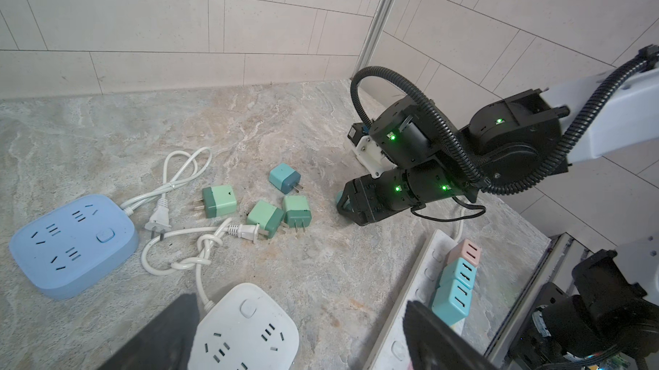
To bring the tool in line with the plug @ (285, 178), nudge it left.
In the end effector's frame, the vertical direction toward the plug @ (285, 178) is down.
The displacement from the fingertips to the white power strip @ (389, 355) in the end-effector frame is 10.3 centimeters right, 21.7 centimeters down and 9.5 centimeters forward.
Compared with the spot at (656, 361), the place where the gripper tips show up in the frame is higher.
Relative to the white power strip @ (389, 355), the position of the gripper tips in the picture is higher.
